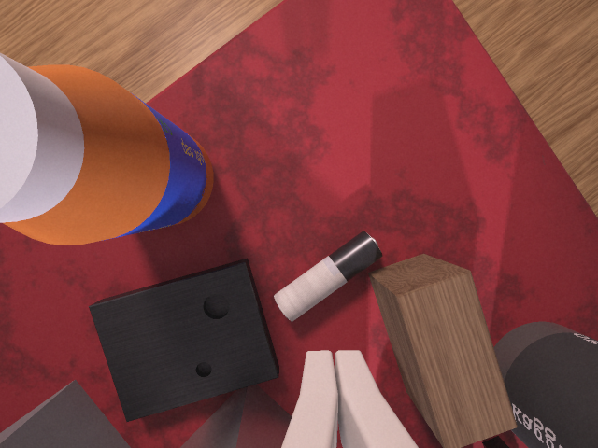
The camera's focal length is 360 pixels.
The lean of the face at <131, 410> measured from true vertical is 90 degrees.
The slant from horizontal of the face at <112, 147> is 67 degrees.
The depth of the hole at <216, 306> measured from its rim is 0.2 inches.
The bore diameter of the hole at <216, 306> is 0.4 inches.
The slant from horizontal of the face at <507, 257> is 0 degrees.
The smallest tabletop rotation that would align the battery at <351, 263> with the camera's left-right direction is 36 degrees.
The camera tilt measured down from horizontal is 86 degrees.
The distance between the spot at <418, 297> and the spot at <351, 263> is 1.4 inches.
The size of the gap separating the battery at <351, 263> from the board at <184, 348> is 0.3 inches.
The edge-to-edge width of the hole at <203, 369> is 0.3 inches.
